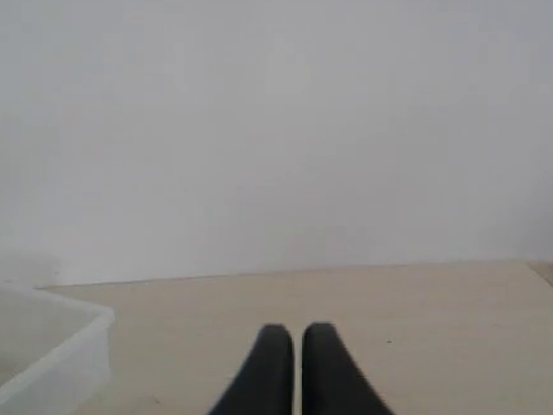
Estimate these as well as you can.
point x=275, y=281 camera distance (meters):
0.729
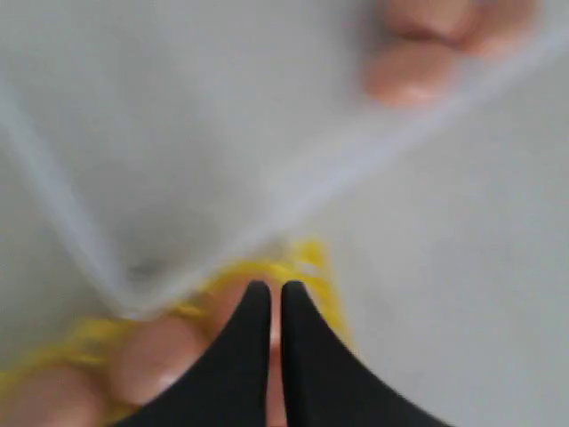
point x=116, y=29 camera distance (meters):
0.257
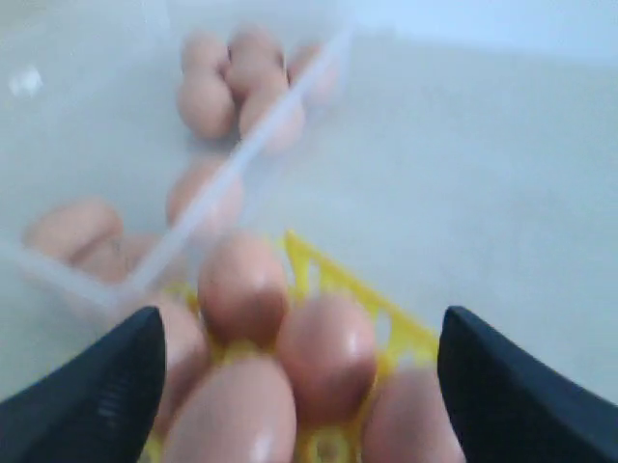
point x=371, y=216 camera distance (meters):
0.331
